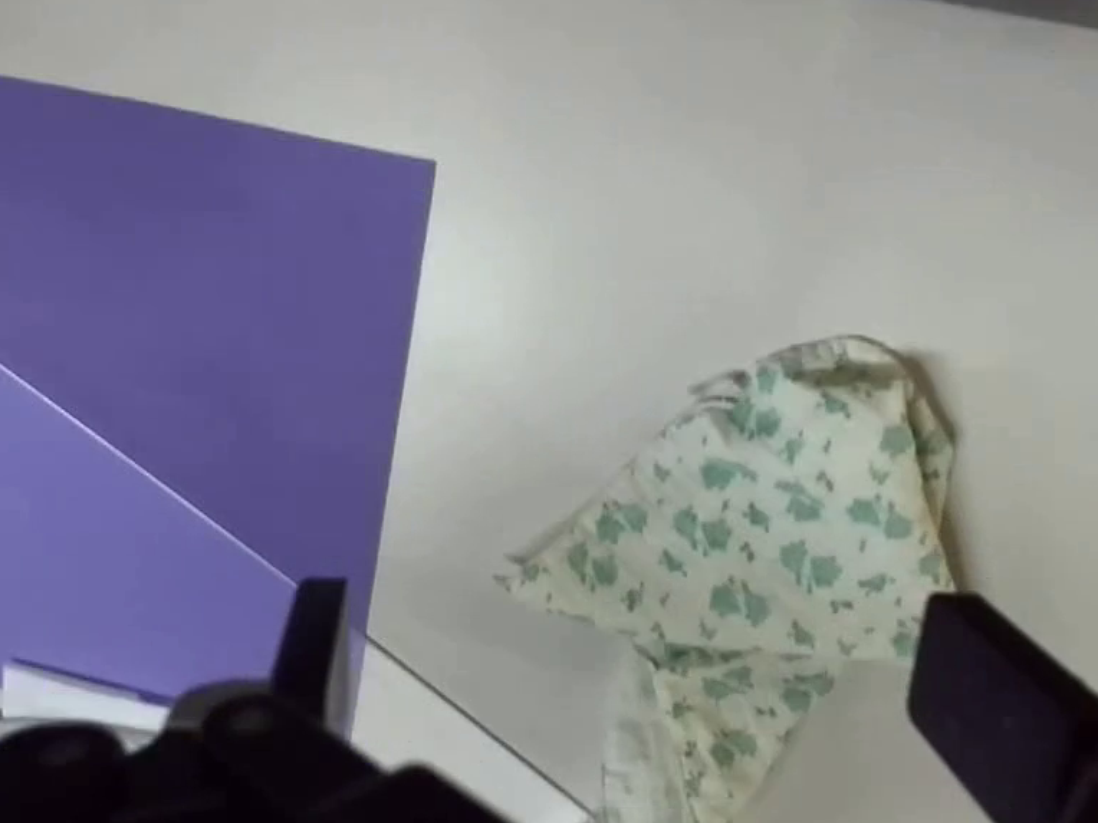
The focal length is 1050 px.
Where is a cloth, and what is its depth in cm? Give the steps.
Location: (750, 553)
Edges: (615, 703), (933, 412)
Apparent size = √((933 − 615)² + (703 − 412)²) = 431 px
Physical size ≈ 20.5 cm
Depth = focal length × physical size / apparent size = 1050 × 20.5 / 431 = 49.9 cm
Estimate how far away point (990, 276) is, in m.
0.439
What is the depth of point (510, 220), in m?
0.458
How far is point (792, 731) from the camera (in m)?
0.524
